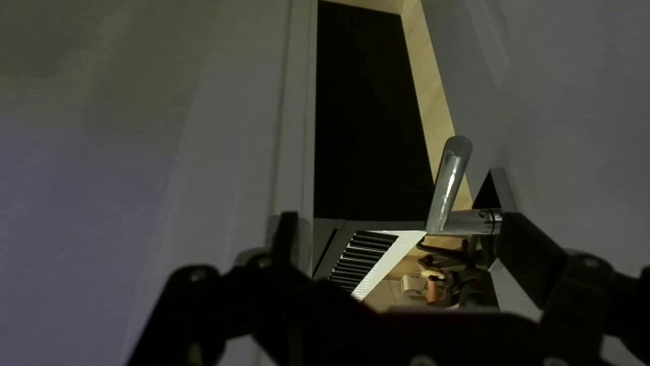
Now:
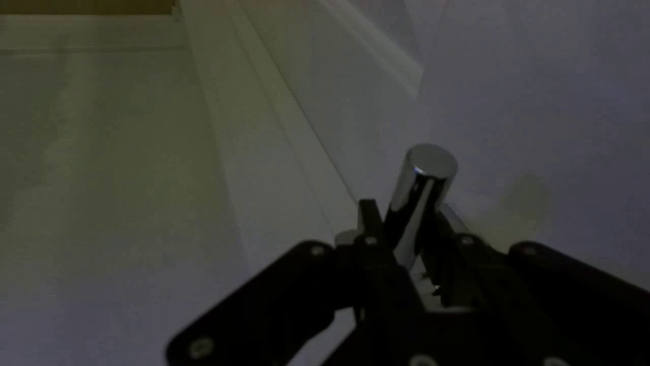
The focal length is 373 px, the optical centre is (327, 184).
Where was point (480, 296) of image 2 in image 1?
on the gripper
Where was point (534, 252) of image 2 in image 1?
on the gripper
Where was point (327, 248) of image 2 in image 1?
on the gripper
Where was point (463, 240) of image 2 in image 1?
on the gripper
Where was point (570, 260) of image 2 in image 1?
on the gripper
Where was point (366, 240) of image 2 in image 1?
on the gripper
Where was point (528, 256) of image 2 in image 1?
on the gripper
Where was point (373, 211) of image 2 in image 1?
on the gripper
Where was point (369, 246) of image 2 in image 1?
on the gripper
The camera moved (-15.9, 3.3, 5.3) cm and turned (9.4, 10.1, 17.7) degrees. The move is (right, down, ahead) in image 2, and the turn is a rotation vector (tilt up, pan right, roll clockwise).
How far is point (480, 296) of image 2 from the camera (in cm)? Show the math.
In image 1: it moves with the camera, so can't triangulate
Estimated depth ≈ 9.5 cm
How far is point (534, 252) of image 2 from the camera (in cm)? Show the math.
In image 1: it moves with the camera, so can't triangulate
Estimated depth ≈ 11.8 cm
